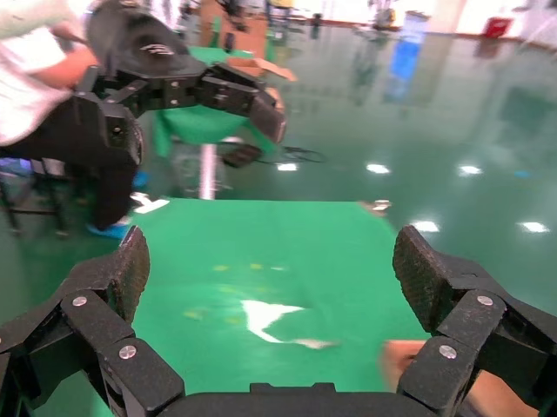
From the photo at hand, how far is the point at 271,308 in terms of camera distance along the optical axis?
0.644m

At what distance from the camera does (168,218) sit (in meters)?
0.812

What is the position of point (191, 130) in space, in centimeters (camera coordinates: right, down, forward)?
(-39.8, -35.5, 170.7)

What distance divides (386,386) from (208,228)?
44.5cm

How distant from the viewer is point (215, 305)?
2.074 ft

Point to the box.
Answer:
(405, 360)

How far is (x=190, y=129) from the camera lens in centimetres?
170.3

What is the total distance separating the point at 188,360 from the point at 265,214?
0.408m

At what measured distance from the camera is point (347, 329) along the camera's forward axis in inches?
25.00

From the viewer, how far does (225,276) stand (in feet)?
2.274

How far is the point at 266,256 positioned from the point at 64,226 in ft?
4.332

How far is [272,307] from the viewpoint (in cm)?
64.7

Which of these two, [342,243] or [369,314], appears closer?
[369,314]

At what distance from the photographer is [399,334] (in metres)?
0.642

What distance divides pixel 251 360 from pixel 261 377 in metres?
0.031

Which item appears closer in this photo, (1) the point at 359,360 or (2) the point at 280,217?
(1) the point at 359,360

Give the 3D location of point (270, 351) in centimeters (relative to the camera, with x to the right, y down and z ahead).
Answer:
(-1.4, 21.8, 57.4)

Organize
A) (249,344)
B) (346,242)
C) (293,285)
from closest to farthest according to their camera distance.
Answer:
(249,344) → (293,285) → (346,242)
